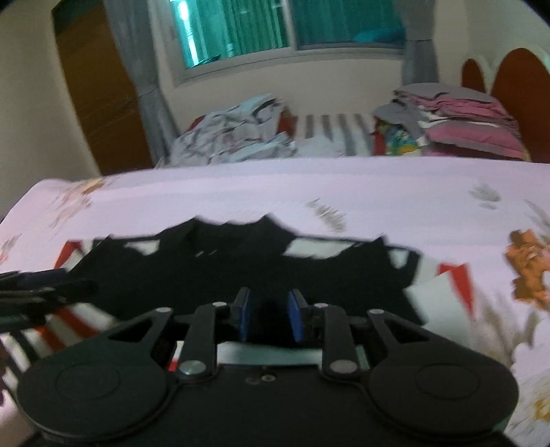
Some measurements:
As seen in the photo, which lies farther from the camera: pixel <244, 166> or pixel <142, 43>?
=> pixel <142, 43>
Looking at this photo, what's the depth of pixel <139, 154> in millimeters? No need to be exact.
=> 1859 millimetres
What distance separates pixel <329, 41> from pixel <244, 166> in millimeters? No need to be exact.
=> 1518 millimetres
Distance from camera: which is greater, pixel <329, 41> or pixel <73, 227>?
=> pixel <329, 41>
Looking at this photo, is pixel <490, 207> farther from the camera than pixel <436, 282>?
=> yes
